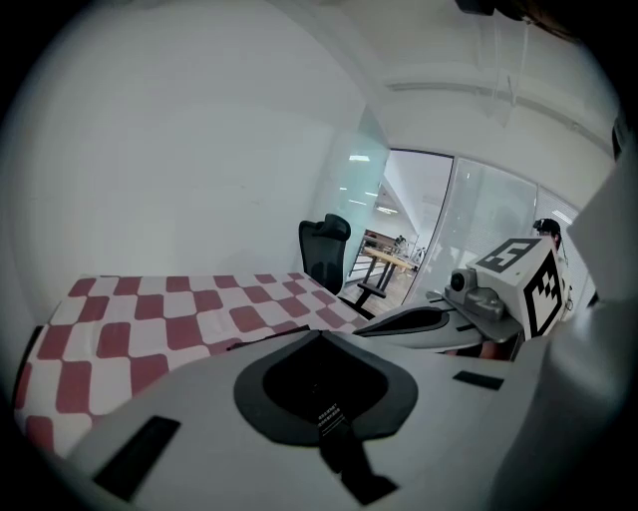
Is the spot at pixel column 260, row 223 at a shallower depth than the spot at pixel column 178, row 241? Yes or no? no
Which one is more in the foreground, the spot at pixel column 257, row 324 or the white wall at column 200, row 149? the spot at pixel column 257, row 324
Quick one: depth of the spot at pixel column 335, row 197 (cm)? approx. 148.2 centimetres
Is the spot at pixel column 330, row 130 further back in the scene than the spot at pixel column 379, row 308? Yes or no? no
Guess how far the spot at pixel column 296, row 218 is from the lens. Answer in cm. approx. 126.6 centimetres
